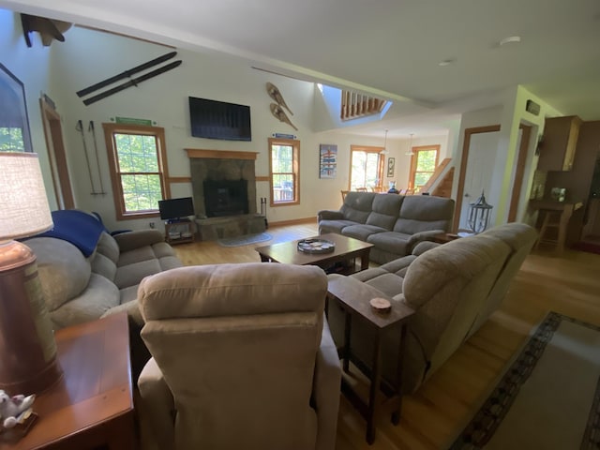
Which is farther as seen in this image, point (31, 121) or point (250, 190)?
point (250, 190)

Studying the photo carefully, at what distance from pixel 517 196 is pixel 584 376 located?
12.0 feet

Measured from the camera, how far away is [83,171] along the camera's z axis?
4.04 metres

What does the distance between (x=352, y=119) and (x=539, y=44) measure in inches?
133

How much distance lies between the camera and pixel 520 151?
4.30 m

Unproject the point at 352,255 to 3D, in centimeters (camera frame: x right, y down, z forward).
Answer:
(56, 32, 266)

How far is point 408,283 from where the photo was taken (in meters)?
1.23

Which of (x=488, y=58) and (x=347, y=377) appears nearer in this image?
(x=347, y=377)

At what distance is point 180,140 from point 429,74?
13.5 feet

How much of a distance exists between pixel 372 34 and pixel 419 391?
268cm

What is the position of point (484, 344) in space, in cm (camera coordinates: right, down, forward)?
(139, 90, 192)

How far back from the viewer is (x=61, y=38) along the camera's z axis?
109 inches

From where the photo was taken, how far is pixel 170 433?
943 millimetres

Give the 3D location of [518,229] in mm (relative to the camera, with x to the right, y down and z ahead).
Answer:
(1409, 27, 1634)

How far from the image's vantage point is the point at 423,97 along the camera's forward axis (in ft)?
13.0

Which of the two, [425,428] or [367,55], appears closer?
[425,428]

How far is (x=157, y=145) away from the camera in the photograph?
4555 mm

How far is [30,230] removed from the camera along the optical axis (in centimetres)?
79

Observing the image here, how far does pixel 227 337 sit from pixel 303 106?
20.3ft

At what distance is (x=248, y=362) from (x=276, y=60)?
2845 millimetres

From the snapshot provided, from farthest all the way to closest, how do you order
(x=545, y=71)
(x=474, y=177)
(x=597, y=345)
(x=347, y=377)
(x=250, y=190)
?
(x=250, y=190)
(x=474, y=177)
(x=545, y=71)
(x=597, y=345)
(x=347, y=377)

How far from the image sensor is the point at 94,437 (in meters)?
0.70

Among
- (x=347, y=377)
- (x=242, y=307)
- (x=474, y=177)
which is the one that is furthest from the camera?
(x=474, y=177)
